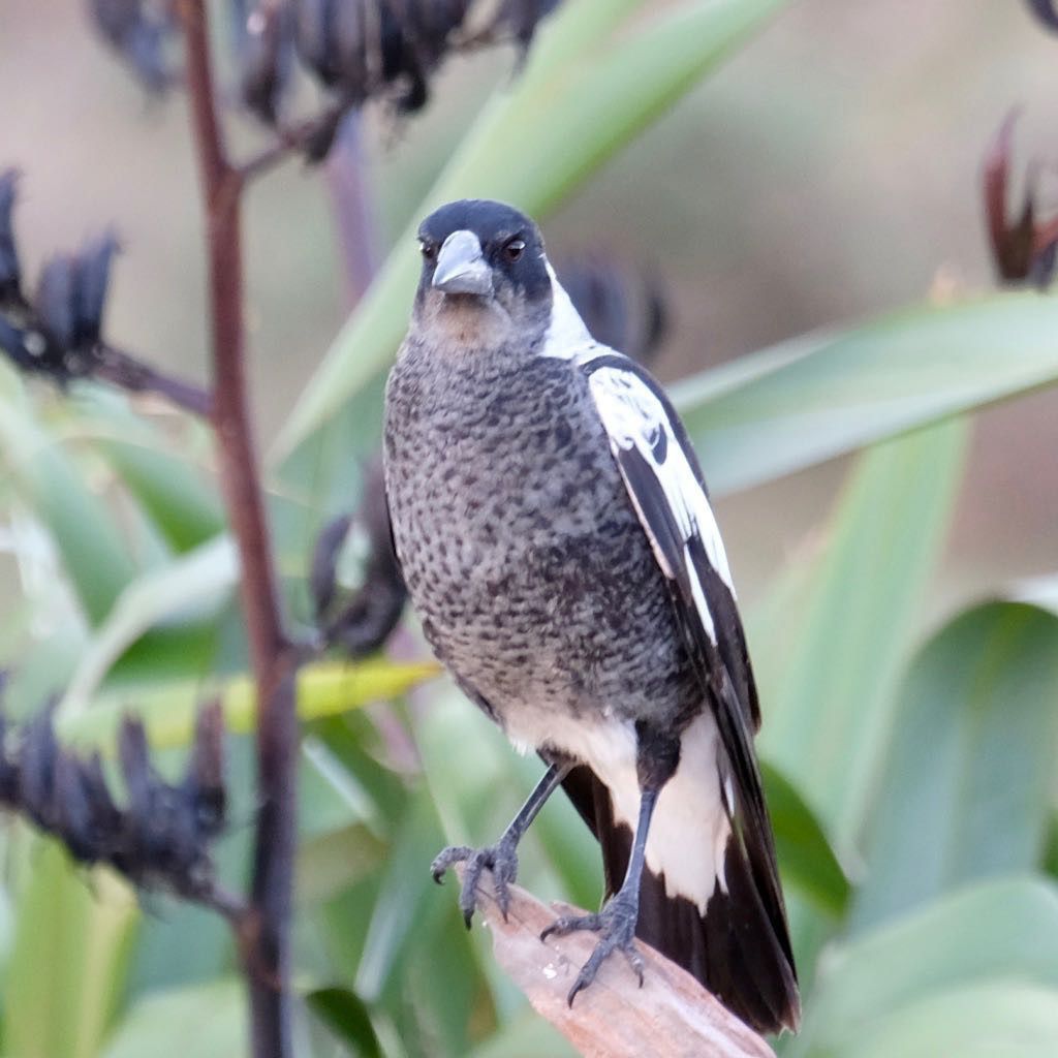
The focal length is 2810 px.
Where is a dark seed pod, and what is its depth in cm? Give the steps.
Location: (73, 306)
Endpoints: (57, 370), (92, 240)
Span in pixels = √((92 − 57)² + (370 − 240)²) = 135 px
Actual span ≈ 5.0 cm
Distance = focal length × actual span / span in pixels = 2810 × 5.0 / 135 = 104.1 cm
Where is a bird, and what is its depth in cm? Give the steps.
Location: (586, 605)
Endpoints: (440, 212), (764, 1030)
Span in pixels = √((764 − 440)² + (1030 − 212)²) = 880 px
Actual span ≈ 33.6 cm
Distance = focal length × actual span / span in pixels = 2810 × 33.6 / 880 = 107.3 cm
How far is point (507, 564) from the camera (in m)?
1.052
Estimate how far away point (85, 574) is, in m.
1.299
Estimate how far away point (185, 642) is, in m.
1.263
